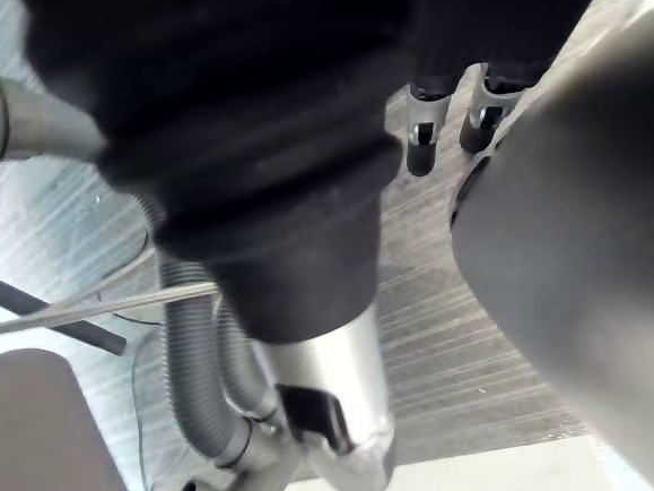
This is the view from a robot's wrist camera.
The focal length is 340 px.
Camera-wise, the spot at pixel (394,213) or the spot at pixel (621,137), which is closer?
the spot at pixel (621,137)
Give me the direct distance from the spot at pixel (622,74) to the spot at pixel (584,194).
0.023 m
In this picture, how far from the camera is the spot at pixel (650,451)?
0.068 m
How far is the spot at pixel (394,213) away from the spot at pixel (621,137)?
0.512 m
what depth is the spot at pixel (360,459) at
0.079 m
For the log: distance between the spot at pixel (650,451) and the spot at pixel (360,459)?
0.060 m
